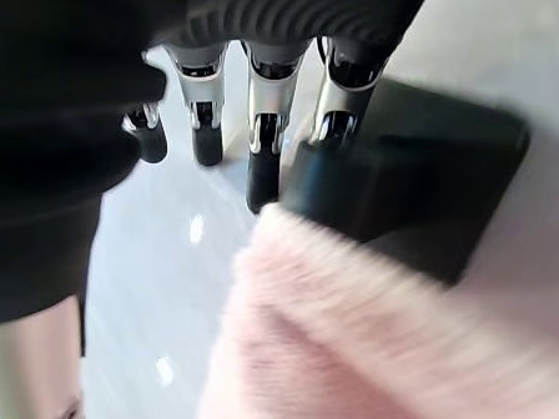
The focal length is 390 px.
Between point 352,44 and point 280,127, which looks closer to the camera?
point 352,44

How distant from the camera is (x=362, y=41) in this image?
11.1 centimetres

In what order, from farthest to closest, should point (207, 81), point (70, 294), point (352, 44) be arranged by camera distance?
point (207, 81)
point (352, 44)
point (70, 294)

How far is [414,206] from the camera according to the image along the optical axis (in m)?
0.162

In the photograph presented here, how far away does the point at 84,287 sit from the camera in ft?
0.251

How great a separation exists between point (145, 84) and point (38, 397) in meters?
0.064

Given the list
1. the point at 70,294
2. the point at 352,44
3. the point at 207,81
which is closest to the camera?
the point at 70,294

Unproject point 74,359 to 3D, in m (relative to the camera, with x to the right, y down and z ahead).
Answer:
(-0.044, 0.032, 0.077)

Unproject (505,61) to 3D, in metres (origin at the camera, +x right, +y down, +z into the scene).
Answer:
(0.089, -0.058, 0.174)

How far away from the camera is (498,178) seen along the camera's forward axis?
0.531ft

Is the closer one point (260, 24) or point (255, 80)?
point (260, 24)

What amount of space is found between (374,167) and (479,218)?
0.162 feet

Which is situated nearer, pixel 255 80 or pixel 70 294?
pixel 70 294

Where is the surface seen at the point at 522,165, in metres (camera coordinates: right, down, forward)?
(0.093, -0.016, 0.166)

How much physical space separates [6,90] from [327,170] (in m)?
0.115

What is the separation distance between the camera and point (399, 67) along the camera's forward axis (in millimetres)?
193

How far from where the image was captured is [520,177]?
0.547 feet

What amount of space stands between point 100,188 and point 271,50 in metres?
0.077

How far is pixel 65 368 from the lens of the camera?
0.246 feet

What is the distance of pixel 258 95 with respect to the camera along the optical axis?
0.155 metres

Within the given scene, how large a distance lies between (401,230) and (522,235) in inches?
1.87

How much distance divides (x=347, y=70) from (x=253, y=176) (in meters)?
0.070

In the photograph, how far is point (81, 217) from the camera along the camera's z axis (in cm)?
6.3
